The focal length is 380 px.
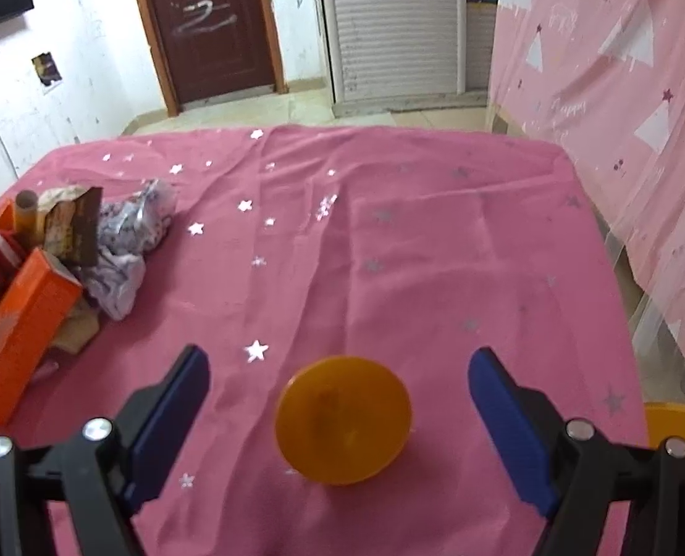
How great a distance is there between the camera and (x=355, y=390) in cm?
10.6

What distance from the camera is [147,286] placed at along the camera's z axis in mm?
189

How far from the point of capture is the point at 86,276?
157mm

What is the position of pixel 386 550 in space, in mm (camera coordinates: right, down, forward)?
(14, 87, 98)

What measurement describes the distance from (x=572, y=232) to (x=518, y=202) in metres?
0.04

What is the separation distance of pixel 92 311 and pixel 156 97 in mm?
2859

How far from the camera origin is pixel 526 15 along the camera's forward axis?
3.458ft

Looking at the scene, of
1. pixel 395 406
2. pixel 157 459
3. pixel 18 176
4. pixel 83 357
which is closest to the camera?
pixel 157 459

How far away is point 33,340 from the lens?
13.1 cm

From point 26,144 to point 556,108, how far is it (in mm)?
2231

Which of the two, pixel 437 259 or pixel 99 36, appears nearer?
pixel 437 259

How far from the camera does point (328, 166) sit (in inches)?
9.83

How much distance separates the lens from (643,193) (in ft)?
2.50

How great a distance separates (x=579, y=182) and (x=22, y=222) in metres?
0.36

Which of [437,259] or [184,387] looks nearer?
[184,387]

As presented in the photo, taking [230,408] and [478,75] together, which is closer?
[230,408]

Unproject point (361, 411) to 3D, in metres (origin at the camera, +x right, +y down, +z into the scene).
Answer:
(0.006, 0.039, 0.106)

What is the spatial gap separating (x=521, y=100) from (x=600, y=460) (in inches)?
60.48

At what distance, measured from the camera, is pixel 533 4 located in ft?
3.26

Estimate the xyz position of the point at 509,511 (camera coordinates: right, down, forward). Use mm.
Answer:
(55, 79, 101)

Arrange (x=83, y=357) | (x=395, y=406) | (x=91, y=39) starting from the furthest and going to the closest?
(x=91, y=39) → (x=83, y=357) → (x=395, y=406)

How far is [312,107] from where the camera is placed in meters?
2.19

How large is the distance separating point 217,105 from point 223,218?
263.7 cm
